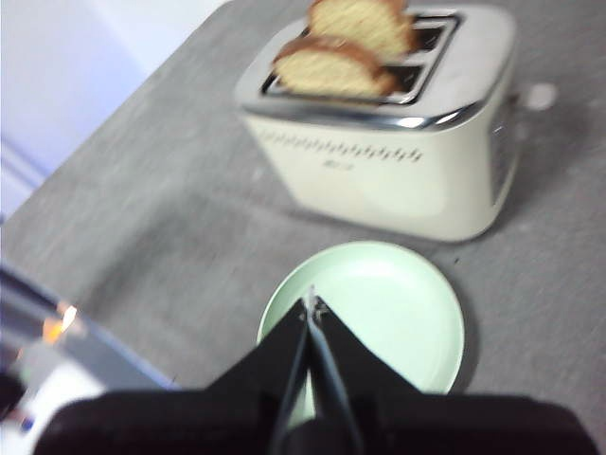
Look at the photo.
Looking at the wrist camera feed, what's the up/down separation between the plate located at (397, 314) and the gripper's pointing line? (Unit: cm) Round it.
down: 16
How far should the end effector advance along its axis to be level with the toaster? (Unit: cm) Round it. Digits only.
25
Sideways adjustment for the plate? (Unit: cm) Round it.
right: 9
What left-right shift would put the TCP in line with the bread? (Unit: cm) Round it.
right: 2
Looking at this frame, should the TCP go left to align with the toaster?
no
fingertips to the plate, forward component along the gripper's pointing direction only? (Unit: cm) Round it. Digits only.
25
